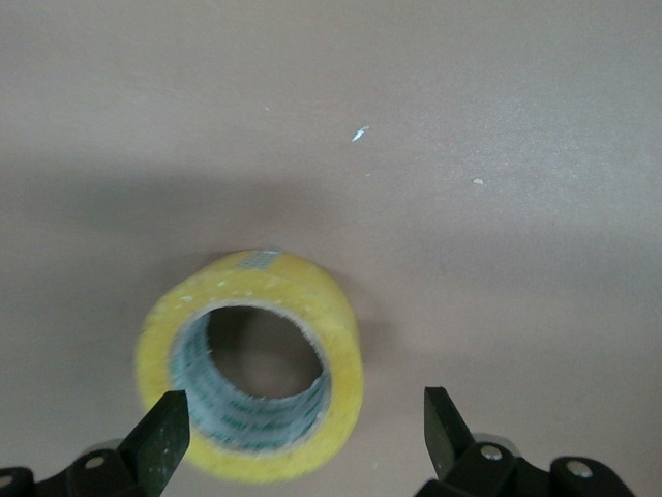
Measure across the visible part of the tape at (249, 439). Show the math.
Actual span: about 10.6 cm
Edge pixels: (194, 275), (320, 465)
Span in the image = sqrt((320 - 194)^2 + (465 - 275)^2) = 228 px
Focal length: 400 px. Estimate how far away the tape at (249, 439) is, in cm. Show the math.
Distance from the camera = focal length * actual span / span in the image = 400 * 10.6 / 228 = 18.6 cm
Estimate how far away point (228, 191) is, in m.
0.206
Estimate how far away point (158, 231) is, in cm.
21.2
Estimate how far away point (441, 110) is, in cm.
19.5
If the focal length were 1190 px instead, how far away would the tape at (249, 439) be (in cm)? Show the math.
Distance from the camera = focal length * actual span / span in the image = 1190 * 10.6 / 228 = 55.3 cm
